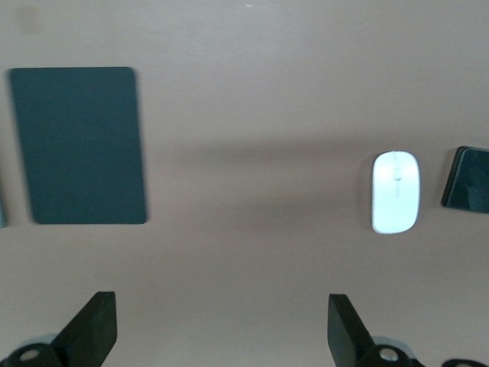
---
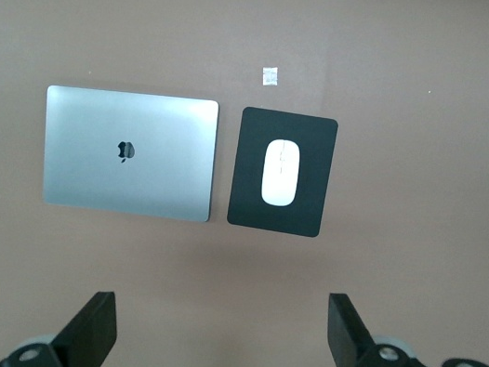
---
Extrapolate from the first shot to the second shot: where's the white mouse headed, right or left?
left
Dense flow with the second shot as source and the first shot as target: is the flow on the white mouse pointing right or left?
right
